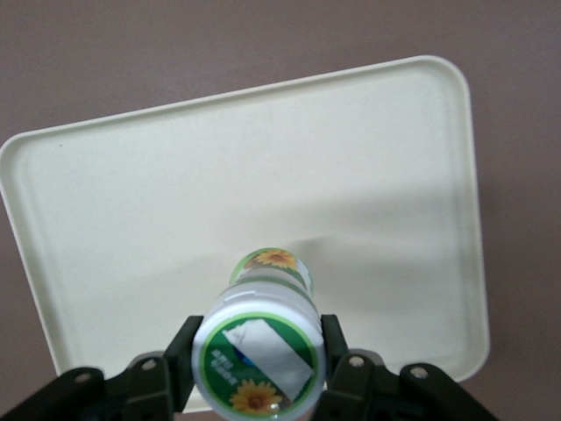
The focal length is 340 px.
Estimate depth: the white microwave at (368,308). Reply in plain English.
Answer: There isn't a white microwave in this view.
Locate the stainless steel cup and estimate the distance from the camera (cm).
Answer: I don't see the stainless steel cup anywhere in the frame.
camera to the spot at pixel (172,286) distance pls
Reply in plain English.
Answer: I'd say 29.7 cm.
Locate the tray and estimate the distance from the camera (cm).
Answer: (131,220), 28.9 cm
